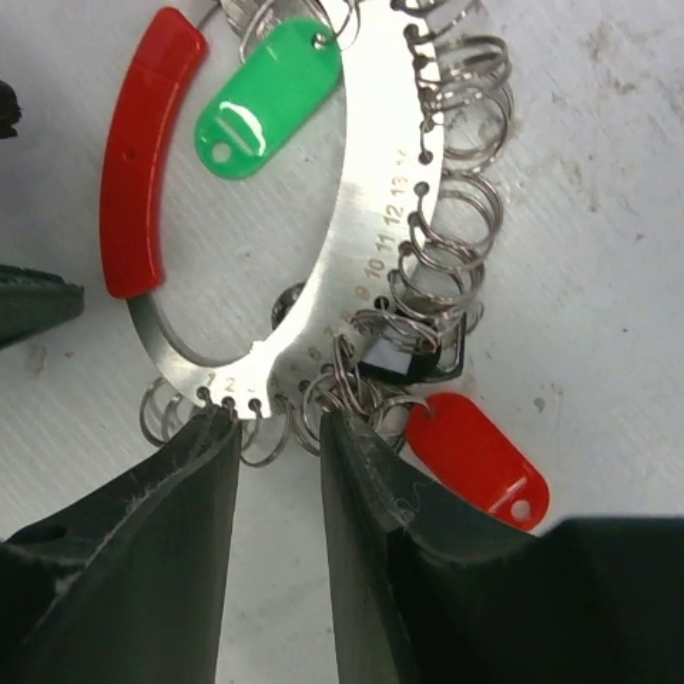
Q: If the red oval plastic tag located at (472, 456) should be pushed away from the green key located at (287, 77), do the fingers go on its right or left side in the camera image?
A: left
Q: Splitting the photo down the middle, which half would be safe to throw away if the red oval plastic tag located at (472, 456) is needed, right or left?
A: left
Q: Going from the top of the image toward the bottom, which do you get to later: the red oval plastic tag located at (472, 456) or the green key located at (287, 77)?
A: the red oval plastic tag
